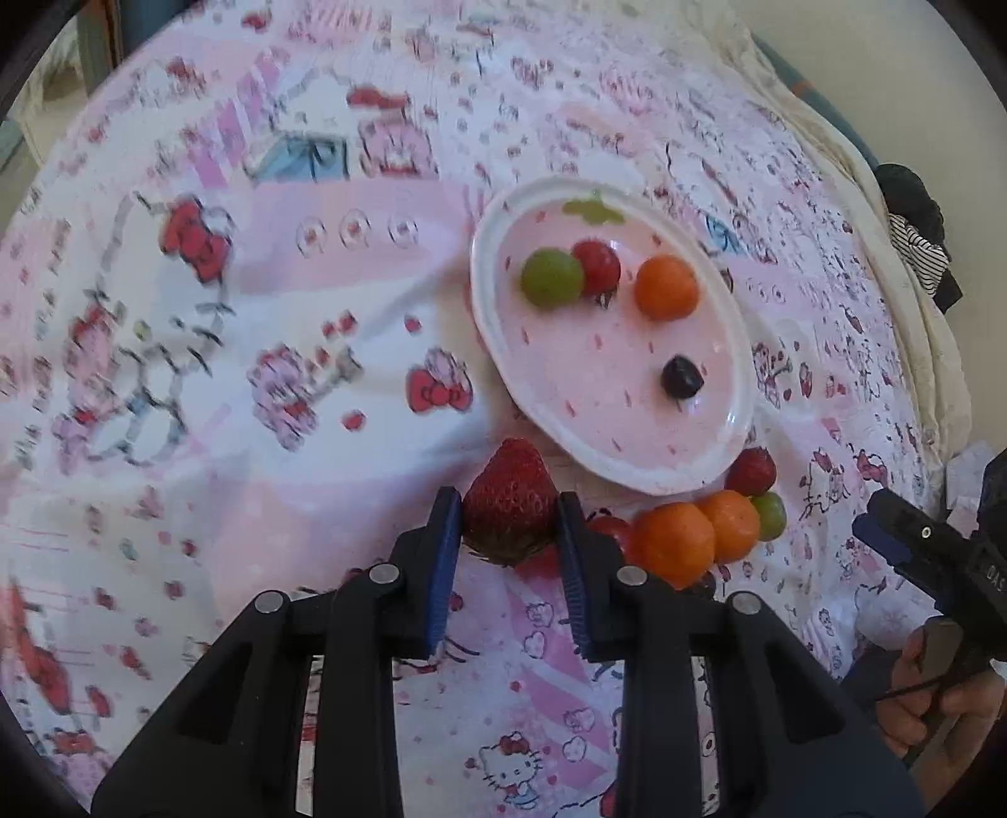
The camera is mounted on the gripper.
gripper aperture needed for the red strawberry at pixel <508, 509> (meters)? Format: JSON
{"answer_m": 0.027}

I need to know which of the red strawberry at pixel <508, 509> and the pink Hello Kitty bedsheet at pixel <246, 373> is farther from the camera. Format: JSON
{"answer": "pink Hello Kitty bedsheet"}

